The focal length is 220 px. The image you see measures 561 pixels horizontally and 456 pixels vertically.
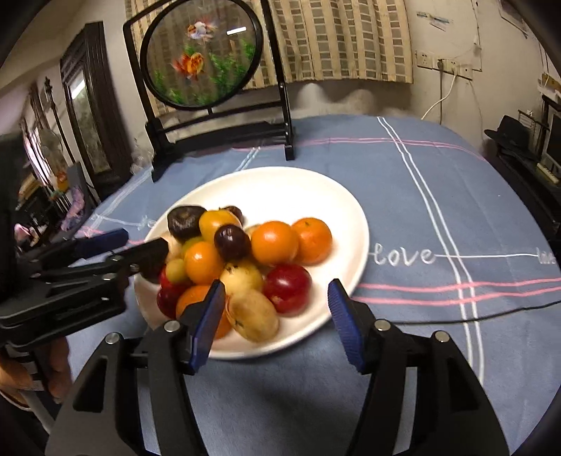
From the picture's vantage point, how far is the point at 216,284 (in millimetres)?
110

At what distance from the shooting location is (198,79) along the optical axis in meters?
0.367

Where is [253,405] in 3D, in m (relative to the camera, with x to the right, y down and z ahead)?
(-0.018, 0.131, 0.120)

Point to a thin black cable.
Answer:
(455, 321)

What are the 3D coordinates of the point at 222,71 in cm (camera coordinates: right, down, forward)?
(-11.7, -33.1, 35.4)

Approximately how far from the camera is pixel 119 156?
1182 mm

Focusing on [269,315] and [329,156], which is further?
[329,156]

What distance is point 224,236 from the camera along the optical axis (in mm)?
159

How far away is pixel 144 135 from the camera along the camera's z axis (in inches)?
48.69

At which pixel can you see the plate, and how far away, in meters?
(298, 189), 0.278 meters

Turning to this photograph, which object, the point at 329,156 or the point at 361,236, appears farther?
the point at 329,156

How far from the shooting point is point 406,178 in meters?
0.272

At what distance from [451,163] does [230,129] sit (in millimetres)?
462

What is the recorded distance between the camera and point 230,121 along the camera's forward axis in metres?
1.082

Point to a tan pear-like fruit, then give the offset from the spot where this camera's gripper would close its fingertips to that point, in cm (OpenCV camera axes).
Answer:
(252, 315), offset (-1.8, 2.1, 0.7)

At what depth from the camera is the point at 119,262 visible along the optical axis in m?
0.104

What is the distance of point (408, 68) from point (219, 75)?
766mm

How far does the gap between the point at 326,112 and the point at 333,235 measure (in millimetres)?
949

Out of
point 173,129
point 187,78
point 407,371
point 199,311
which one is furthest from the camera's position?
point 173,129

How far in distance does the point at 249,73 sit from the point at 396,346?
47.1 cm
